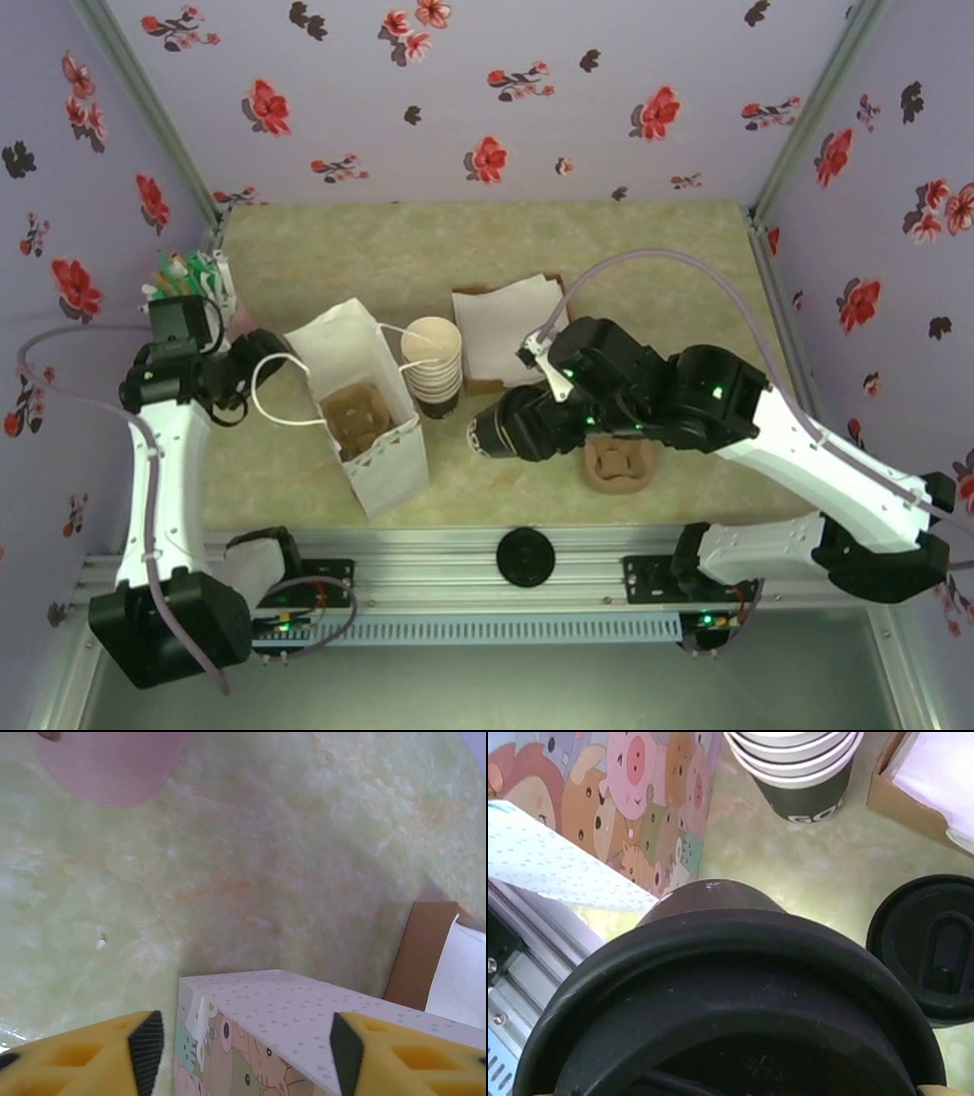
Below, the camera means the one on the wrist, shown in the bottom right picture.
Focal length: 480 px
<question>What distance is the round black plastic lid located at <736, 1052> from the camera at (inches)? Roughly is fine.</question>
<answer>3 inches.</answer>
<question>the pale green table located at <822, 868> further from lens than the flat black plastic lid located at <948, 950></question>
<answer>yes</answer>
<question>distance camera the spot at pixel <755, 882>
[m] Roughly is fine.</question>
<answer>The spot at pixel <755, 882> sits about 0.40 meters away.</answer>
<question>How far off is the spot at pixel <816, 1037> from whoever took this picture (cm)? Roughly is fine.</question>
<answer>Maybe 7 centimeters.</answer>
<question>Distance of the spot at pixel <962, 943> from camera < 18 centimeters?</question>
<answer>no</answer>
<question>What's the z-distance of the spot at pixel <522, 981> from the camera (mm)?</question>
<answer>436 millimeters or so.</answer>
